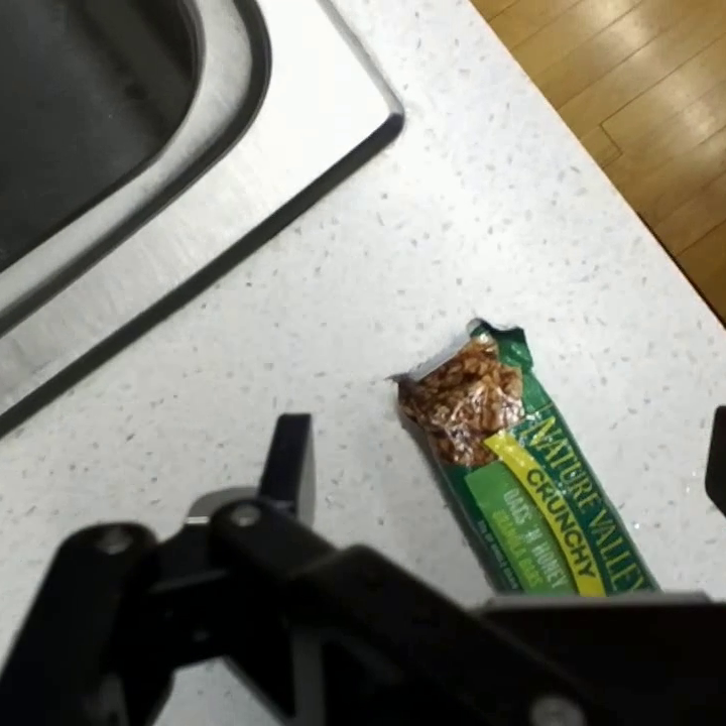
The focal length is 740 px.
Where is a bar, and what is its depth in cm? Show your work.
Position in the image: (473, 404)
Opposite edges: (459, 510), (581, 446)
Size in the image = sqrt((581 - 459)^2 + (510 - 446)^2) = 138 px
Real size ≈ 4.3 cm
Depth = focal length * real size / size in the image = 740 * 4.3 / 138 = 23.1 cm
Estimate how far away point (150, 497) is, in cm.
25.3
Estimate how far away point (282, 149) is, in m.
0.26
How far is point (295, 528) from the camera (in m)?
0.11
